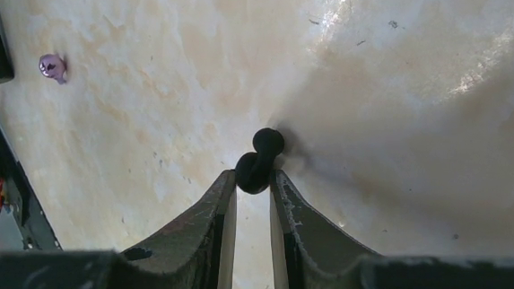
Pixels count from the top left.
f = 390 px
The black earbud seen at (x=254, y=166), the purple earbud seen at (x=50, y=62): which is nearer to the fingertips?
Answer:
The black earbud.
